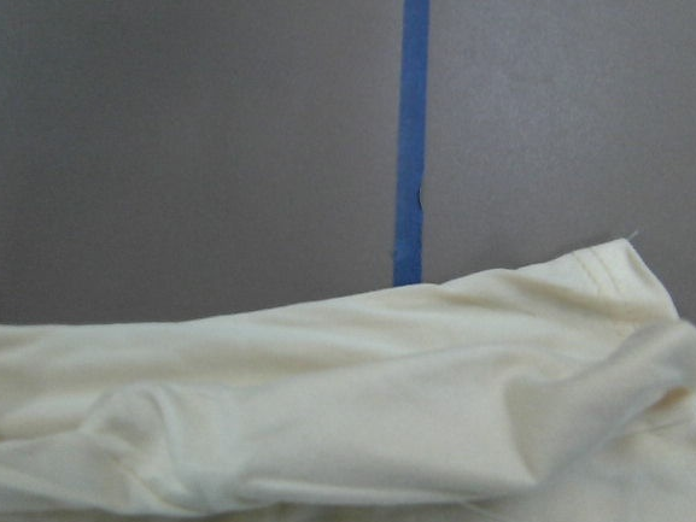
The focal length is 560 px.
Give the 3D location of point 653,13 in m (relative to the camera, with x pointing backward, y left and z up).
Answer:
(-0.217, -0.119, 0.097)

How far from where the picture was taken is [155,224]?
19.7 centimetres

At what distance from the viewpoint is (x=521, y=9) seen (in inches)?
8.53

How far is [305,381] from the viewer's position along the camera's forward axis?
180 millimetres

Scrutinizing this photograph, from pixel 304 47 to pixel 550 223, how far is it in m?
0.11

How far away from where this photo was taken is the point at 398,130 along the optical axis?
0.21 m

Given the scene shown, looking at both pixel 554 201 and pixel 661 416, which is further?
pixel 554 201

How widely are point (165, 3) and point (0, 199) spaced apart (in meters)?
0.10

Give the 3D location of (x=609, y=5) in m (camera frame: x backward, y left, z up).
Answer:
(-0.218, -0.102, 0.100)

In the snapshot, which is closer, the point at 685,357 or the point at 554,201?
the point at 685,357

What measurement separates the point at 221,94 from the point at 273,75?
0.02m

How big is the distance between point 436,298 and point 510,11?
0.12 m

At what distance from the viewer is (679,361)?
0.18 meters

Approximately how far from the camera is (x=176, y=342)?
18.3 centimetres

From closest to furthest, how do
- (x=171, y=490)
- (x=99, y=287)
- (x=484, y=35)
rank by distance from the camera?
(x=171, y=490), (x=99, y=287), (x=484, y=35)

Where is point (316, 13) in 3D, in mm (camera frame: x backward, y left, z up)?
(-215, 12, 96)

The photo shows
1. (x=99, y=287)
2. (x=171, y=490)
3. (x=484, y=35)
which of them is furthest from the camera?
(x=484, y=35)

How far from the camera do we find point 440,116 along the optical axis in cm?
20.7

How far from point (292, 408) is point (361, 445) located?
2.4 cm

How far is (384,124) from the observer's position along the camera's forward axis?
0.677 ft

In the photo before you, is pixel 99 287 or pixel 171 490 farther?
pixel 99 287

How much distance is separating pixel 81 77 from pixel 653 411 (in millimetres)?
233

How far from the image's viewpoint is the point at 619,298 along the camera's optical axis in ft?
0.62
